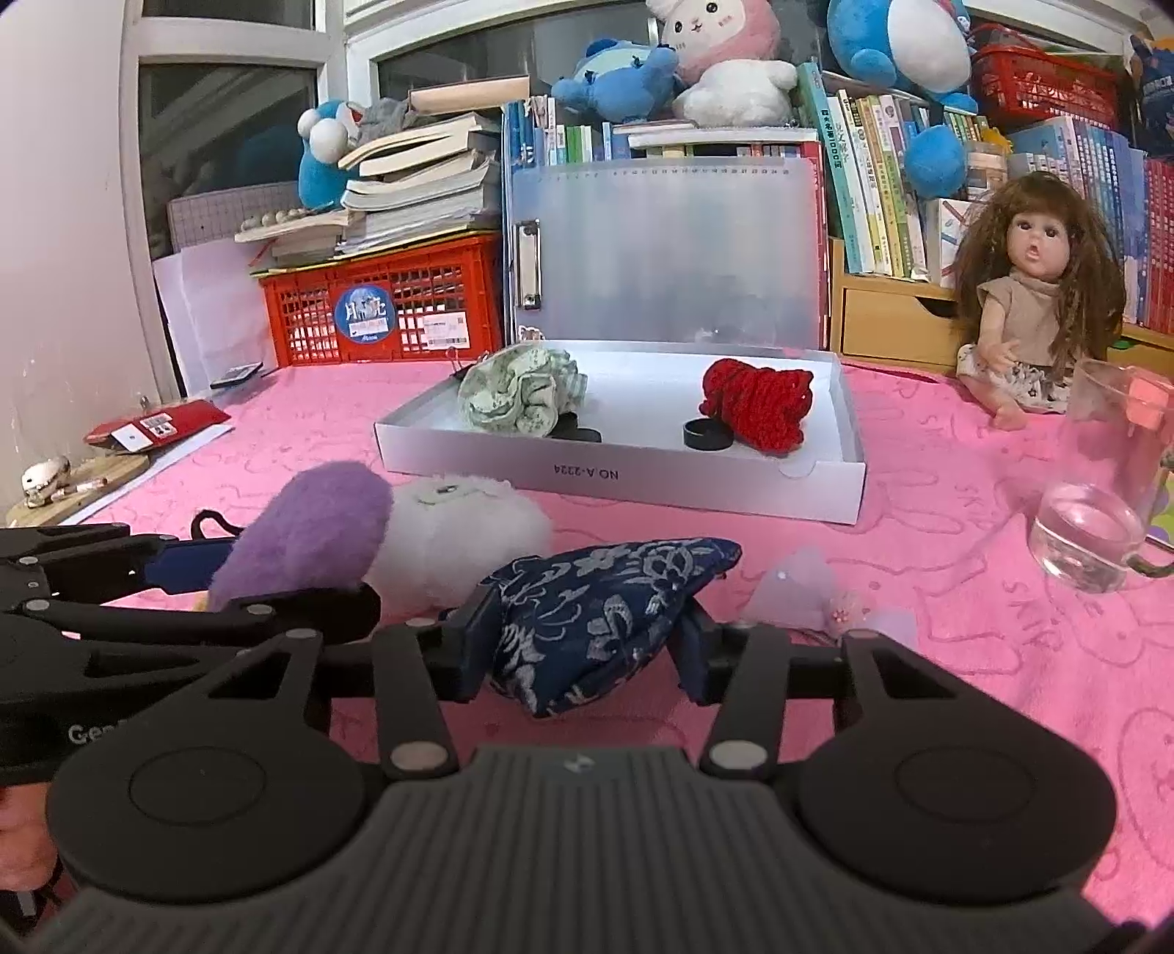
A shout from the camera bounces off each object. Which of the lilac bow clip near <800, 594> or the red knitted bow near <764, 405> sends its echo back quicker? The lilac bow clip
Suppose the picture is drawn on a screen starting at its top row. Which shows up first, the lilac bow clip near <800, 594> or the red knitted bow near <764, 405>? The red knitted bow
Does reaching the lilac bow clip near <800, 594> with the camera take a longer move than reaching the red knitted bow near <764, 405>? No
